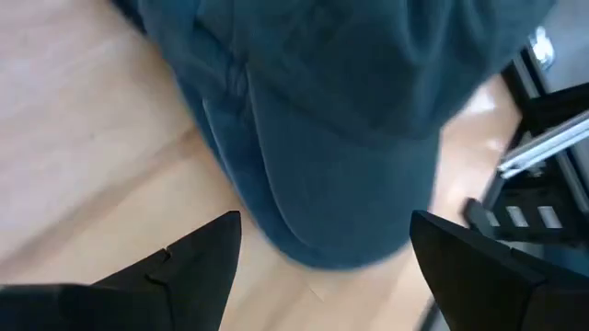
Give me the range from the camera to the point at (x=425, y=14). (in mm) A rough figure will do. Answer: Its depth is about 104 millimeters.
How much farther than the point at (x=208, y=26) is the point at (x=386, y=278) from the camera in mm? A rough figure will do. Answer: Looks like 115 millimeters.
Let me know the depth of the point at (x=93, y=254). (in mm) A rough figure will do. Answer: It's roughly 139 millimeters from the lens.
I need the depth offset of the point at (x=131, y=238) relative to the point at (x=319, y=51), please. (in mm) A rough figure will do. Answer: Estimated 33 millimeters.
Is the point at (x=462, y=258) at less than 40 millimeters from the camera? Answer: No.
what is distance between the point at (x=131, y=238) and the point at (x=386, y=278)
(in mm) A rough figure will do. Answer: I'd say 185 millimeters.
